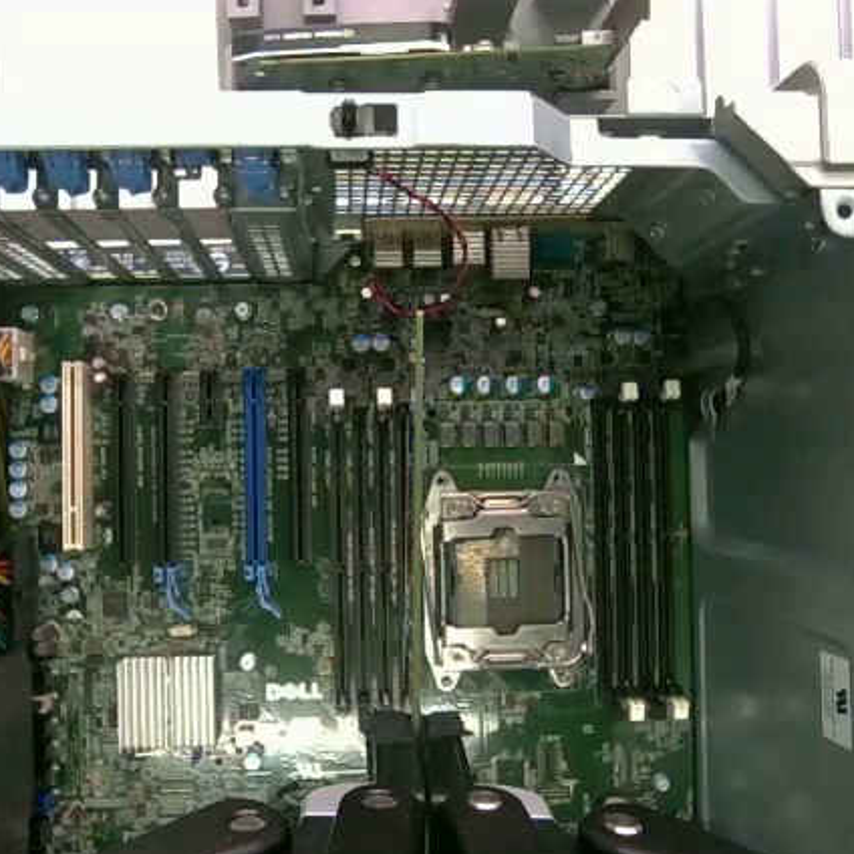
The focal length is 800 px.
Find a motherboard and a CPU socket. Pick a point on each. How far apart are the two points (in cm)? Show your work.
Motherboard: at (311, 506), depth ≈ 37.4 cm
CPU socket: at (504, 550), depth ≈ 37.4 cm
Difference in the image plane ≈ 9.3 cm
Depth difference = 37.4 - 37.4 = 0.0 cm
Distance = √(difference in the image plane² + depth difference²) = √(9.3² + 0.0²) = 9.3 cm
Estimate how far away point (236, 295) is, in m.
0.38
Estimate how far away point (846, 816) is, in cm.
25.9
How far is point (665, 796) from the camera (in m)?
0.38
